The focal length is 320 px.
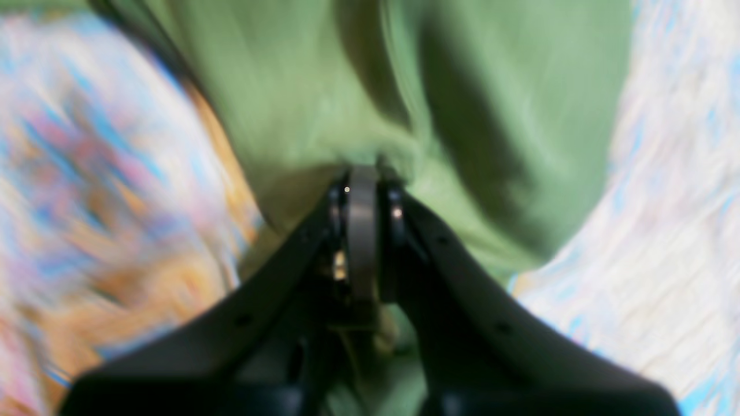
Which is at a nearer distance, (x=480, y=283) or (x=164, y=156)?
(x=480, y=283)

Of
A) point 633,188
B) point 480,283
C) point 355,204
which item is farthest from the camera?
point 633,188

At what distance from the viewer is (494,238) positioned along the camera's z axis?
148 millimetres

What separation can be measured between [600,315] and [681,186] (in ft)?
0.359

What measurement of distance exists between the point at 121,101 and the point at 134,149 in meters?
0.023

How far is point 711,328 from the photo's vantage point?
0.636ft

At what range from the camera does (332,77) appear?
0.136 m

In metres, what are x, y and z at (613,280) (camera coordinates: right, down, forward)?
(0.143, 0.042, 0.185)

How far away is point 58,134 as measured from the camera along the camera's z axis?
0.136 m

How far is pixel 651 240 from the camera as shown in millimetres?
195

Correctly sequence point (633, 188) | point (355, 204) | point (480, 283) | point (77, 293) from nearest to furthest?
point (480, 283)
point (355, 204)
point (77, 293)
point (633, 188)

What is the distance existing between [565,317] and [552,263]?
0.030 meters

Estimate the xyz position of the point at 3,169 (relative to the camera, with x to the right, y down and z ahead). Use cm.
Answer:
(-15.4, -1.6, 13.1)

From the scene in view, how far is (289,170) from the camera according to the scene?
0.444 ft

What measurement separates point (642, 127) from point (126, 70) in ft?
0.979

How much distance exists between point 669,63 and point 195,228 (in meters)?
0.320

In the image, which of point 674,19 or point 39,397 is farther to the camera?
point 674,19

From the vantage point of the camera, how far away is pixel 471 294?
0.208ft

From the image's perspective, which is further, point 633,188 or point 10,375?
point 633,188

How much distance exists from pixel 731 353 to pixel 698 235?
75 millimetres

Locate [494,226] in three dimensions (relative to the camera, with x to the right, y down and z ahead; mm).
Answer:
(58, 8, 148)

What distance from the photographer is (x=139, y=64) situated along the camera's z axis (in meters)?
0.146

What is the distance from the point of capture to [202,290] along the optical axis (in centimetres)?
14.0
